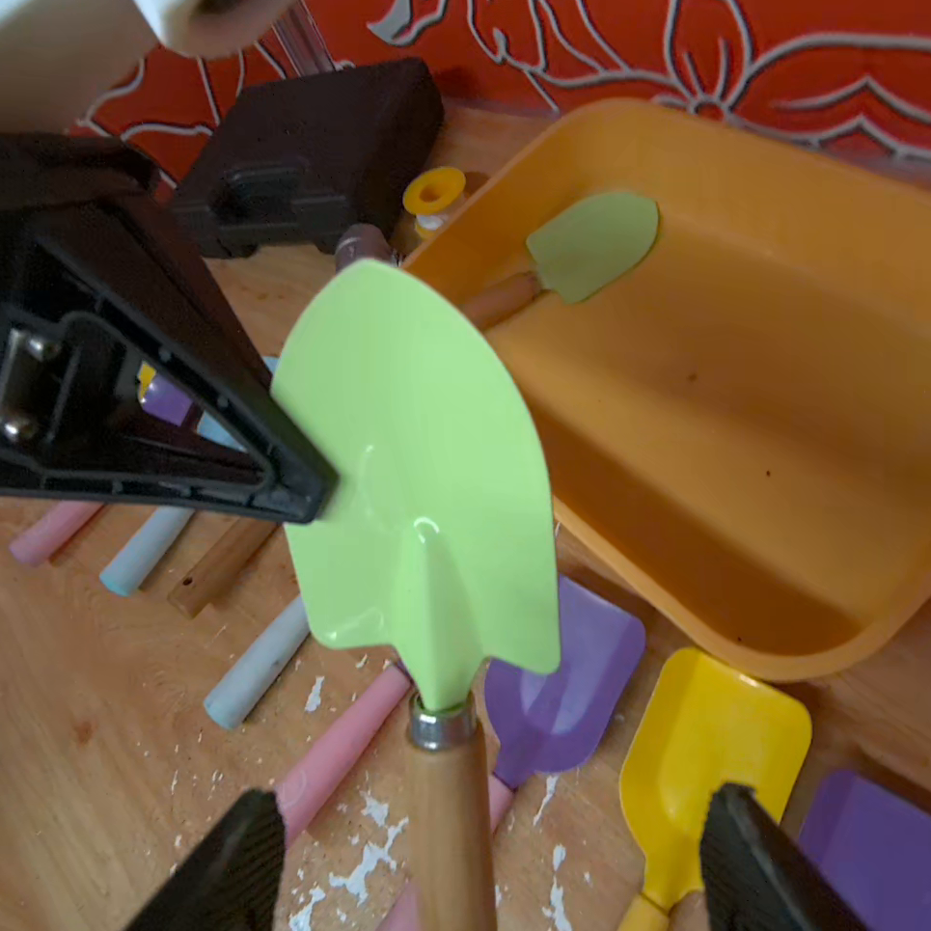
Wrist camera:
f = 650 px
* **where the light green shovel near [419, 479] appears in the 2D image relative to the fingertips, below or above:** Above.
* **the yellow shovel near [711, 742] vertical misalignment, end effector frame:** 6.3 inches down.
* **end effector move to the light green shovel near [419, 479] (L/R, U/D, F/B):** 0.8 inches left, then 0.5 inches up, then 3.0 inches forward.
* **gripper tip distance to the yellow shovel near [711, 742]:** 9.6 inches.
